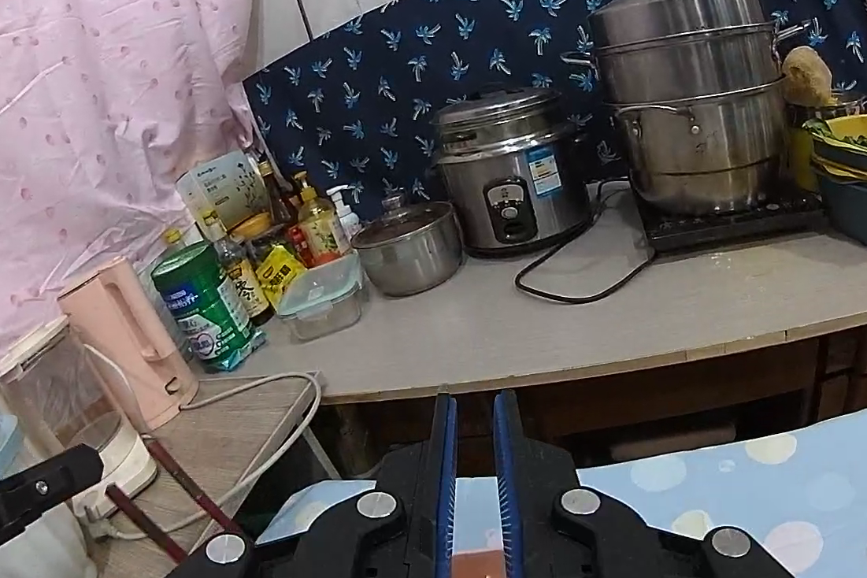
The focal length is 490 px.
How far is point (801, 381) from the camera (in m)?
0.590
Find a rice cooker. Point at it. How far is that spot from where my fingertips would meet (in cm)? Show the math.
Where the fingertips would meet: pixel (476, 423), depth ≈ 12.9 cm
Rice cooker: pixel (510, 170), depth ≈ 74.6 cm
Forward = object depth - fingertip depth = 74.6 - 12.9 = 61.7 cm
Right of the fingertips ≈ 5.8 cm
Down from the fingertips ≈ -22.1 cm
Distance = √(forward² + right² + down²) = √(61.7² + 5.8² + (-22.1)²) = 65.8 cm
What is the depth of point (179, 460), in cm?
50.5
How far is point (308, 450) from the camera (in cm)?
63.3
